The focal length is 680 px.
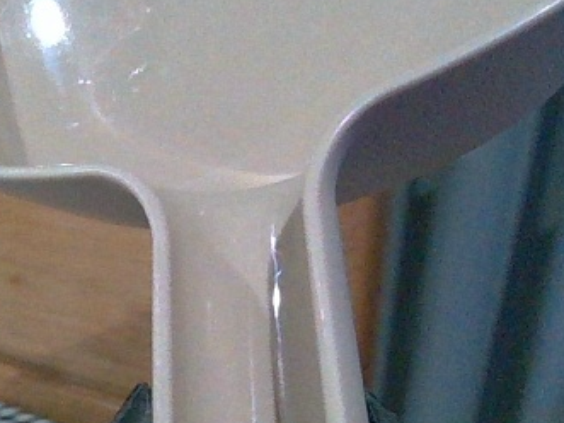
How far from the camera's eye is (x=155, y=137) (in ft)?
0.65

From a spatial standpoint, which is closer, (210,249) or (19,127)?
(210,249)

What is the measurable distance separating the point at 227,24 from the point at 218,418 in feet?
0.46

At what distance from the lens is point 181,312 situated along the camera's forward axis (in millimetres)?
99

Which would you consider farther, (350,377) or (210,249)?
(210,249)

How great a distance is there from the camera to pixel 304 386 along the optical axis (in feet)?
0.29

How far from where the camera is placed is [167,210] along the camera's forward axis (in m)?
0.11

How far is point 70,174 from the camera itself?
0.367 feet

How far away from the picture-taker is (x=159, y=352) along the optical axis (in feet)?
0.30

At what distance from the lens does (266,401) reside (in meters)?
0.10

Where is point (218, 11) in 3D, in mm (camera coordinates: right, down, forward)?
(-19, -60, 208)

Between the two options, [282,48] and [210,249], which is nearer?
[210,249]

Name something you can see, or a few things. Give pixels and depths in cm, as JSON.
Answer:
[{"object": "dustpan", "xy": [227, 38], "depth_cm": 20.3}]

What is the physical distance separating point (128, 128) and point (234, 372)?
12.0 centimetres

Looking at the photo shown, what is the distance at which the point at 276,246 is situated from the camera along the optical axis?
0.11 m

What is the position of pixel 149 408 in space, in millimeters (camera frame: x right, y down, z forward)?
(-18, 26, 88)

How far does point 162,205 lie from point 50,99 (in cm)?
12.6

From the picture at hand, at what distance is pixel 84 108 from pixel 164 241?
120mm
